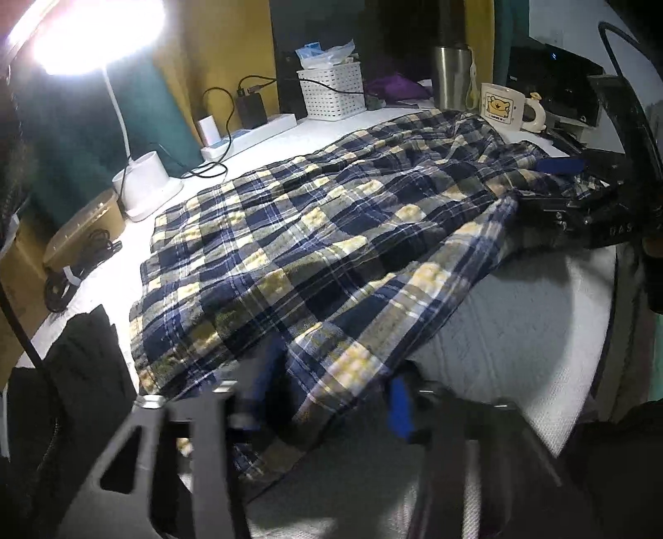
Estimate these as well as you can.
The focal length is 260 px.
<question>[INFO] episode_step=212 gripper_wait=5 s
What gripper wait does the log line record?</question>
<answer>The log line records a gripper wait of 5 s.</answer>
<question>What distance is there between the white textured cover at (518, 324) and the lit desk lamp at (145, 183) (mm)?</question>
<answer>479</answer>
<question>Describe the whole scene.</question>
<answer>A crumpled plaid cloth lies across a white surface, with dark robot grippers reaching in from the bottom and the right. Behind it are various household items and cables, and a bright light shines from the upper left.</answer>
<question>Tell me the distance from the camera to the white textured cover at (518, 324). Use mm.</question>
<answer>129</answer>
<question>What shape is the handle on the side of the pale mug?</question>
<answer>The mug's handle is a curved loop.</answer>
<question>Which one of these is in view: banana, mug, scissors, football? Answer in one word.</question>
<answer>Mug</answer>
